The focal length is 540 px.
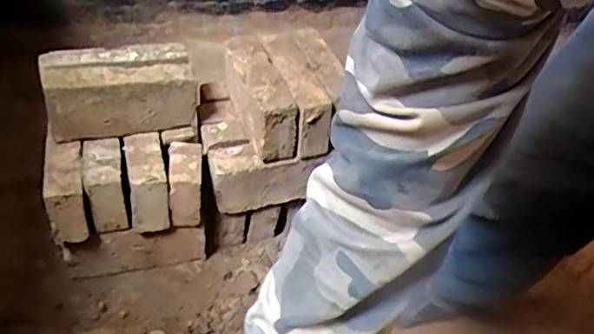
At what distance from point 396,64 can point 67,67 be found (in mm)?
767

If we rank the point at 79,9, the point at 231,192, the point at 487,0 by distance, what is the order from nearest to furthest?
the point at 487,0, the point at 231,192, the point at 79,9

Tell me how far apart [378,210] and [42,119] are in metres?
1.201

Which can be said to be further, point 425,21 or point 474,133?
point 474,133

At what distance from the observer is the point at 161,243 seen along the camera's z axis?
99.3 centimetres

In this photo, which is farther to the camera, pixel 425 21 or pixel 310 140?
pixel 310 140

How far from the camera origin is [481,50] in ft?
0.886

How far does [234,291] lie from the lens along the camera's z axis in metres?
0.983

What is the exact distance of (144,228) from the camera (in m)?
0.933

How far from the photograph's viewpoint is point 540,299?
1.084 m

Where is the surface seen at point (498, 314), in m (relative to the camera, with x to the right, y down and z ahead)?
(0.393, 0.286, 1.054)

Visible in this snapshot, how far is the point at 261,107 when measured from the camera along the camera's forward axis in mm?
865

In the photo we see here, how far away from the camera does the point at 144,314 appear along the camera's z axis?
3.097 feet

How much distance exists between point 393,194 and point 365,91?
6.5 centimetres

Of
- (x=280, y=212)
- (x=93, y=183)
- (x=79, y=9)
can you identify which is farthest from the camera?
(x=79, y=9)

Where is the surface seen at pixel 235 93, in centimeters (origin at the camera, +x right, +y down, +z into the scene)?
(-12.0, -14.3, 106.0)

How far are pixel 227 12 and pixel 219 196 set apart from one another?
3.717 feet

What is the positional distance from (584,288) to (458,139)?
1.041 meters

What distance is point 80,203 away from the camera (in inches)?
34.22

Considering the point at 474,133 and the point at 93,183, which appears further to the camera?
the point at 93,183

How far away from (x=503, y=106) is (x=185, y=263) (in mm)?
840

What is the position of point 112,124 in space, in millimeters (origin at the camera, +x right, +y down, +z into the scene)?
(-318, -73, 935)

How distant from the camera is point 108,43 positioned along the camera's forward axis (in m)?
2.115
